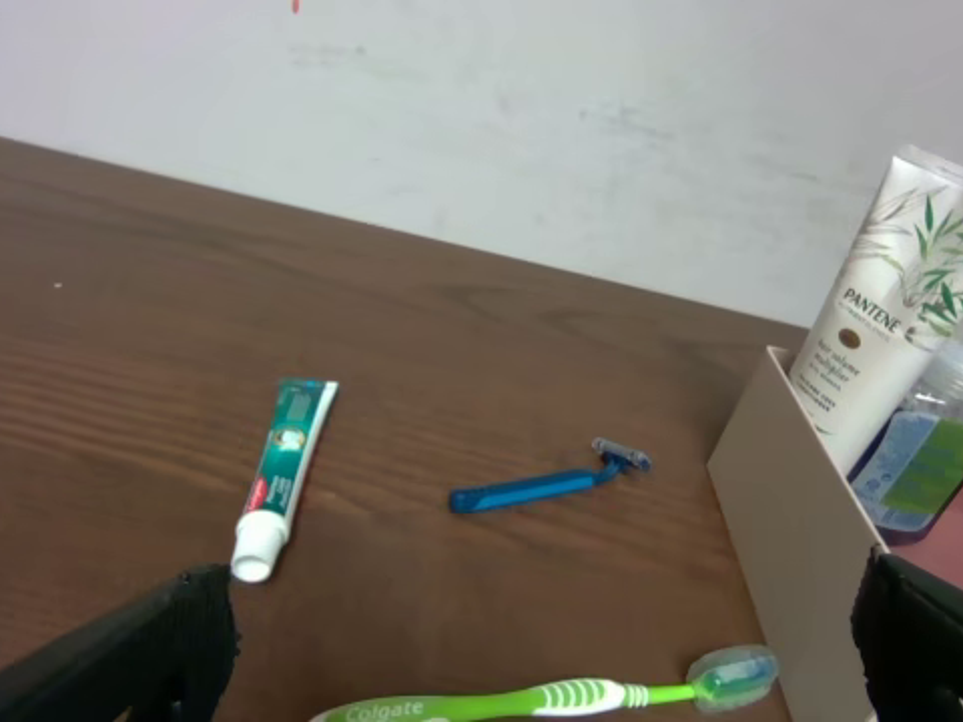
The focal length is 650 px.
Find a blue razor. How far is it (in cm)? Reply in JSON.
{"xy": [516, 492], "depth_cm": 34.1}
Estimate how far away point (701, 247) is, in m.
0.610
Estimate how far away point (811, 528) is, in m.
0.287
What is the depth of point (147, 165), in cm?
57.8
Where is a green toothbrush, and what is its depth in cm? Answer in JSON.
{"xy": [735, 672], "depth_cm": 26.7}
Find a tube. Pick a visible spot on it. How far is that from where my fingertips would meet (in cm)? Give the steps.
Where the fingertips would meet: pixel (525, 593), depth: about 9.5 cm
Tube: pixel (949, 227), depth: about 27.6 cm
Forward = object depth - fingertip depth = 27.6 - 9.5 = 18.1 cm
Right of the fingertips: about 18.0 cm
Down from the fingertips: about -9.2 cm
Total distance = sqrt(forward^2 + right^2 + down^2) = sqrt(18.1^2 + 18.0^2 + (-9.2)^2) = 27.1 cm
